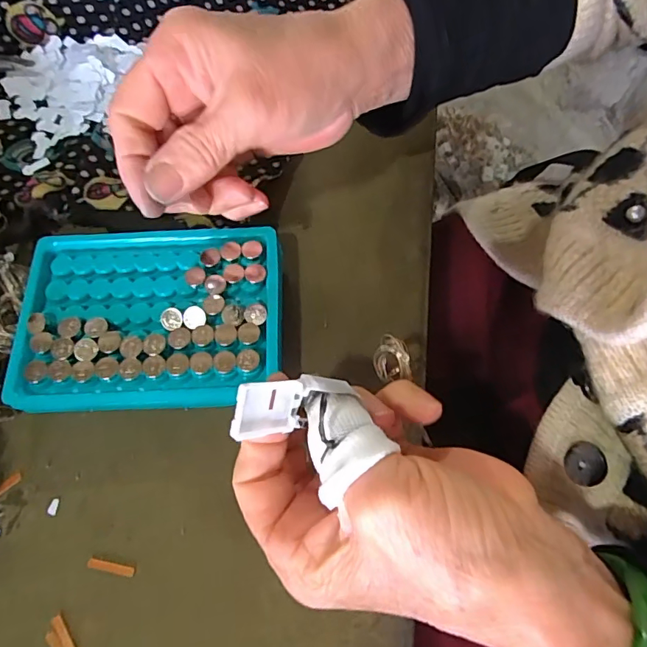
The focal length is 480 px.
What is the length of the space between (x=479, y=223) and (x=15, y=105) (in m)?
0.343

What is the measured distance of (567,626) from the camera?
14.7cm

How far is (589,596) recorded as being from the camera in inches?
6.15

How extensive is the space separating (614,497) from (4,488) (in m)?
0.302

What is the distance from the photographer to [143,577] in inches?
8.64

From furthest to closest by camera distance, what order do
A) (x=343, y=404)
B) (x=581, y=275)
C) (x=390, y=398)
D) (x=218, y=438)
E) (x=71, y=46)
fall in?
1. (x=71, y=46)
2. (x=218, y=438)
3. (x=581, y=275)
4. (x=390, y=398)
5. (x=343, y=404)

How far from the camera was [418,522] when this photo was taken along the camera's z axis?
14.1 cm

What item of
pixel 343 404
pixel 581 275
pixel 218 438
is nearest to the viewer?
pixel 343 404

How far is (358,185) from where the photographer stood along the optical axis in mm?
312

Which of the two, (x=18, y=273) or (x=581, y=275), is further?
(x=18, y=273)

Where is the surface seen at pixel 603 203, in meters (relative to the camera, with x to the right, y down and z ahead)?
(0.138, -0.059, 0.236)

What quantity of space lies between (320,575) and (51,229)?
0.254 meters

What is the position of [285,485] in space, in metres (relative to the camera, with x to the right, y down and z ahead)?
(-0.014, 0.062, 0.183)

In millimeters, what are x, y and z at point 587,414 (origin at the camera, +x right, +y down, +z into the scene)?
(141, 49, 256)

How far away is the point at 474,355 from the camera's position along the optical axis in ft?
1.155

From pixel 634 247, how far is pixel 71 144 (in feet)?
1.074

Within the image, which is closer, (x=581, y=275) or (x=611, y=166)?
(x=581, y=275)

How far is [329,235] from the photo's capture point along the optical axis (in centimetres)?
29.4

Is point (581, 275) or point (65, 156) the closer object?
point (581, 275)

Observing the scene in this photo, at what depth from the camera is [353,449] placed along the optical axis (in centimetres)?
14.9

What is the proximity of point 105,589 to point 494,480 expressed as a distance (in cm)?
17.8

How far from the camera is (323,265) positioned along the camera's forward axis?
11.29 inches

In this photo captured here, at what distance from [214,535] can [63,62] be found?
33.0 centimetres
